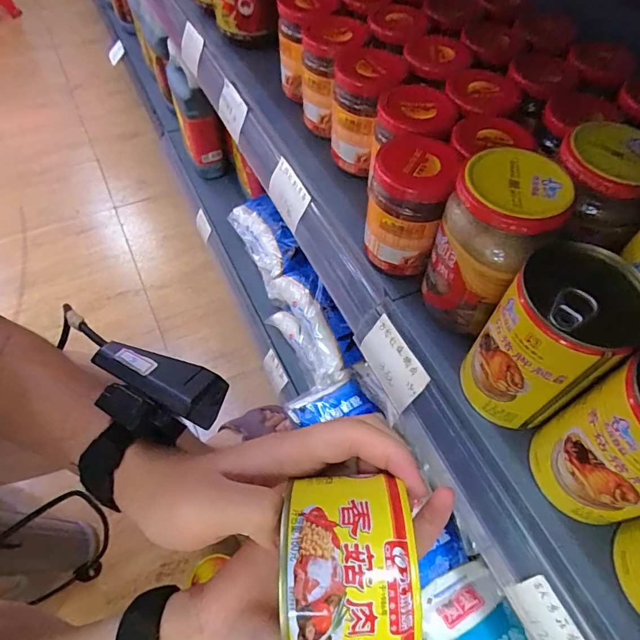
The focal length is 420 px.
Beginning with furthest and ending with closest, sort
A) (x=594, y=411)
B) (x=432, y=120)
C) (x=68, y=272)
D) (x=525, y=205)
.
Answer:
(x=68, y=272)
(x=432, y=120)
(x=525, y=205)
(x=594, y=411)

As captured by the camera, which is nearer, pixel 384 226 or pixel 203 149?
pixel 384 226

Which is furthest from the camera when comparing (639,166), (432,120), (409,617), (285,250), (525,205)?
(285,250)

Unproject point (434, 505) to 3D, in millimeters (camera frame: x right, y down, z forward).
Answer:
(60, 97, 208)

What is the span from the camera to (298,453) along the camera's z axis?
180 millimetres

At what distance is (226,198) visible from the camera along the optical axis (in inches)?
37.86

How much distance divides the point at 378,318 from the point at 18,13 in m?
2.193

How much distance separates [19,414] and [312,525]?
219 millimetres

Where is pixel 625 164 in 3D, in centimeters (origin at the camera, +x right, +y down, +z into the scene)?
(20.3, -10.3, 27.4)

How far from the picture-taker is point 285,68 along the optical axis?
1.612 feet

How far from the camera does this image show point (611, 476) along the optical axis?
206mm

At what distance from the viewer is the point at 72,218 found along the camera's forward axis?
119.6cm

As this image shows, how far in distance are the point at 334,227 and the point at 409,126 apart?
4.30 inches

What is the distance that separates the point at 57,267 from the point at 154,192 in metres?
0.315

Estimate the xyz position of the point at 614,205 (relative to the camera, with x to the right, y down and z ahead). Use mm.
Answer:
(197, -76, 274)

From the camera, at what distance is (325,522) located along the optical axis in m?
0.155

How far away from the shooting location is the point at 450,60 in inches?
15.78

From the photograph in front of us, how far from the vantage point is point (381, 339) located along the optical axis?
13.76 inches

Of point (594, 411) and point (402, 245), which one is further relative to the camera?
point (402, 245)

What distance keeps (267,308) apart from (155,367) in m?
0.529

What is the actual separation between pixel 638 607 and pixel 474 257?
0.230m

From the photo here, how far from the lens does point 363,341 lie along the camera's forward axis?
36.8cm
